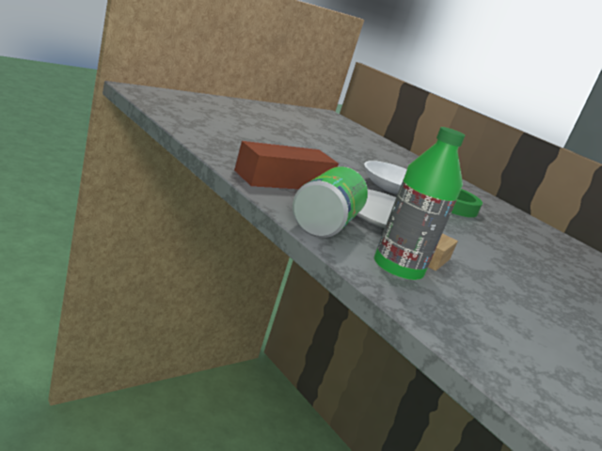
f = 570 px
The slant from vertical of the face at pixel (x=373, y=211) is 89°.
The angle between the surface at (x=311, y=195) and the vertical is 0°.
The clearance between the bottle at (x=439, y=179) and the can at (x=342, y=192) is 4.5 centimeters.
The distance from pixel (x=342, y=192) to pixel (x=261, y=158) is 16.7 centimeters.
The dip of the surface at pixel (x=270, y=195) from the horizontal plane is 0°.
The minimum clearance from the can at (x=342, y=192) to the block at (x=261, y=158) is 6.0 centimeters.
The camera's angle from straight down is 68°.
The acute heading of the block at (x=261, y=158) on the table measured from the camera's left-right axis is 32°.
